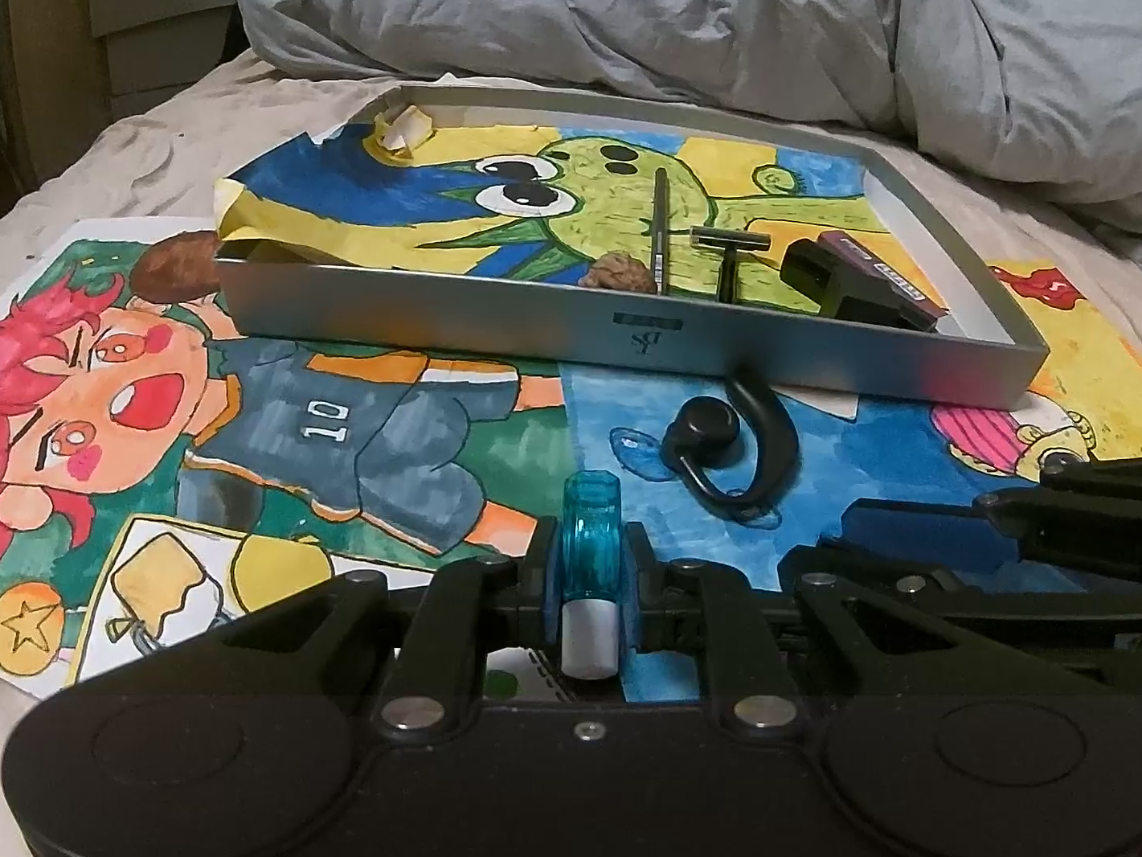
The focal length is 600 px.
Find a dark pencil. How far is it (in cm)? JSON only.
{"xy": [661, 175], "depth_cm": 35.4}
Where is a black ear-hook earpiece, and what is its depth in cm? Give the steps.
Pixel: (701, 433)
Edge pixels: (691, 398), (782, 491)
Apparent span = sqrt((782 - 691)**2 + (491 - 398)**2) = 130 px
Physical span ~ 4.3 cm
Depth = focal length * physical span / apparent span = 600 * 4.3 / 130 = 19.8 cm
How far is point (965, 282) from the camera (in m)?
0.28
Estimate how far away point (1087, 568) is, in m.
0.11
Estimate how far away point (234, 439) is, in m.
0.18
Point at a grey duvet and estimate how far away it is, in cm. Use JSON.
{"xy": [1014, 34], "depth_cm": 37.6}
